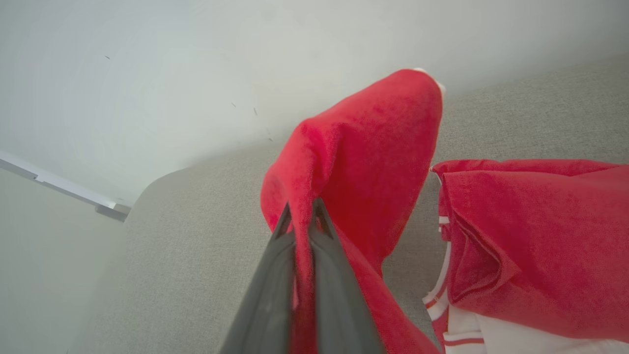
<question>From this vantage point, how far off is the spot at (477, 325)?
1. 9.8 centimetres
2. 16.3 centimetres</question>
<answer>2. 16.3 centimetres</answer>
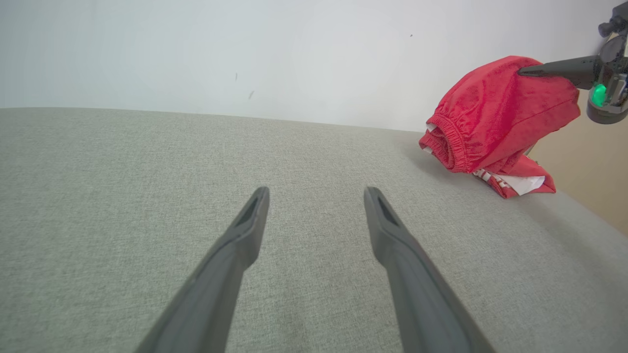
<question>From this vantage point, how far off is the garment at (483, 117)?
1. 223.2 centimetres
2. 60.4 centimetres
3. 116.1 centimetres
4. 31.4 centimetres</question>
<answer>4. 31.4 centimetres</answer>
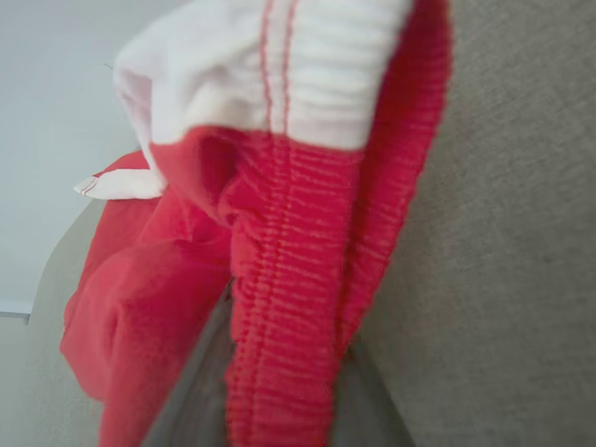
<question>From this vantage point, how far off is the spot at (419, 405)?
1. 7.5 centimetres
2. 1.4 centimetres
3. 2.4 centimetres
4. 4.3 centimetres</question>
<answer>1. 7.5 centimetres</answer>
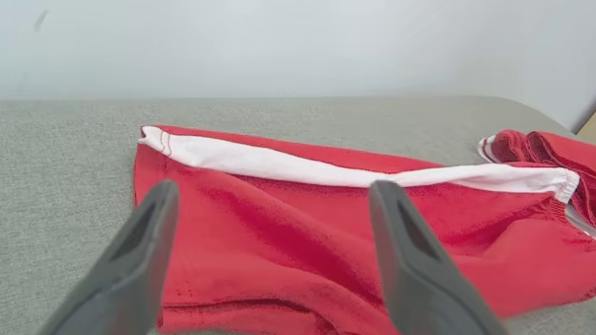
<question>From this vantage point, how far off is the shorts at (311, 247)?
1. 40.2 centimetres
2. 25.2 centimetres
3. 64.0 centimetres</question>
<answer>2. 25.2 centimetres</answer>
